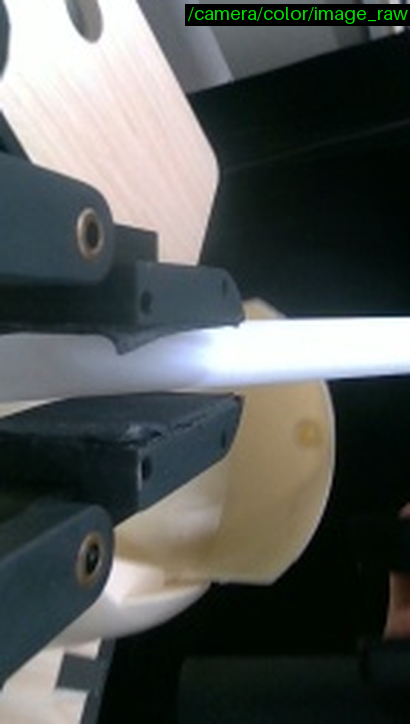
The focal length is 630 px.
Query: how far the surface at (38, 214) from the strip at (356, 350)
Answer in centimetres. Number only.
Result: 8.1
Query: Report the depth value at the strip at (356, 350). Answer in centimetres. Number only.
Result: 12.6
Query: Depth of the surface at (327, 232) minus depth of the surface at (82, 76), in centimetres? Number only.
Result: 87.3
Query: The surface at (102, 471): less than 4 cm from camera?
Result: No
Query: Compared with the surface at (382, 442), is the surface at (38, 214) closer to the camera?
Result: Yes
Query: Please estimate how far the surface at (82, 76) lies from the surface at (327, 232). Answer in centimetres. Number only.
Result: 94.8
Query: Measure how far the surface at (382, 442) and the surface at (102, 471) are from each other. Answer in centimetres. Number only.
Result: 103.8
